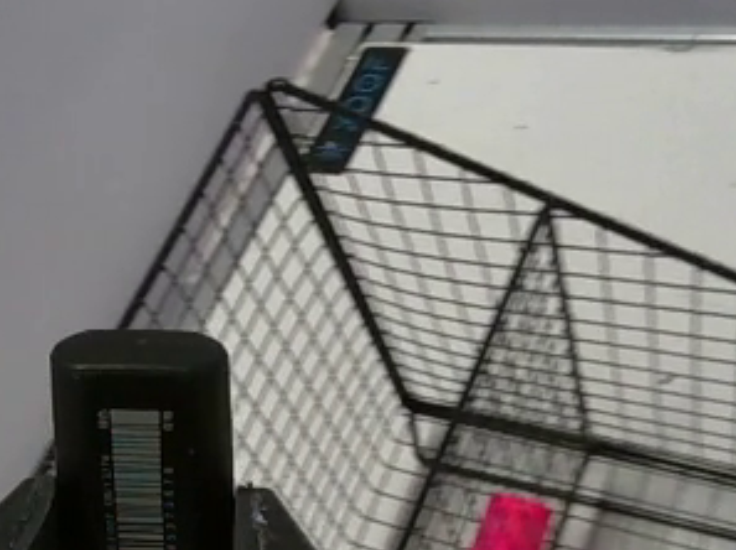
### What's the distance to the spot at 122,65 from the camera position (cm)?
51.6 centimetres

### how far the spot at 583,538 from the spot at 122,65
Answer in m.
0.327 metres

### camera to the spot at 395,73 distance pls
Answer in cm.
65.0 centimetres

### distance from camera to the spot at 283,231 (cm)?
58.8 centimetres

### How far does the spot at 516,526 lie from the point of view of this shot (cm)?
38.5 centimetres

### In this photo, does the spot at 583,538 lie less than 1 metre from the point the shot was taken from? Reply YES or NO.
YES

